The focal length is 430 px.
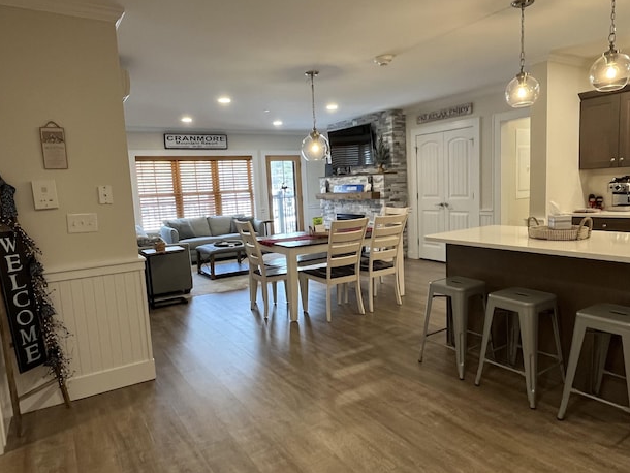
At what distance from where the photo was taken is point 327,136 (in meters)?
8.51

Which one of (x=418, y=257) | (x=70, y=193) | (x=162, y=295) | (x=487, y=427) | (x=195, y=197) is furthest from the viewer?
(x=195, y=197)

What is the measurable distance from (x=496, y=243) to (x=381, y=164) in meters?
4.63

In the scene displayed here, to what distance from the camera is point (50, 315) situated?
256 centimetres

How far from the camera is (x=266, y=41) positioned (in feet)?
11.3

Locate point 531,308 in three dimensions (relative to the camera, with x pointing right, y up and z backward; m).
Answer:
(1.19, -0.40, -2.38)

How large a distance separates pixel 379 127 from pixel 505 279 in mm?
4772

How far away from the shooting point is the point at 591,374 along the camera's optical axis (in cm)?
246

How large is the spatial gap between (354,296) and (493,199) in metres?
2.47

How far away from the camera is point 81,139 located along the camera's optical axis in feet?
8.96

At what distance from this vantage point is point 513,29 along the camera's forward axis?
340cm

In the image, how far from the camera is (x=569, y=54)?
4212mm

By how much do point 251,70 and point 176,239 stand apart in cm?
380

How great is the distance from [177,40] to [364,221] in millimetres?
2222

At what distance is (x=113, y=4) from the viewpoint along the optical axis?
8.68ft

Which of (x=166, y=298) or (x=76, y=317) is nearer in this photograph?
(x=76, y=317)

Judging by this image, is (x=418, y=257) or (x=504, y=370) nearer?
(x=504, y=370)

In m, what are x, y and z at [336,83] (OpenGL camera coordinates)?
(0.25, 1.77, -5.00)

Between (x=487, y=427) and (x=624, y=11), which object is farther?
(x=624, y=11)

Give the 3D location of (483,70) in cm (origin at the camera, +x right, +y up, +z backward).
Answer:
(184, 181, -470)

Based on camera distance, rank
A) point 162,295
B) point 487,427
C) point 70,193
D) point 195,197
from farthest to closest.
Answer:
point 195,197
point 162,295
point 70,193
point 487,427

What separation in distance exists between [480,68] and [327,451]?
4140 millimetres

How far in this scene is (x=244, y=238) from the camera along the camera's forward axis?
4.56m
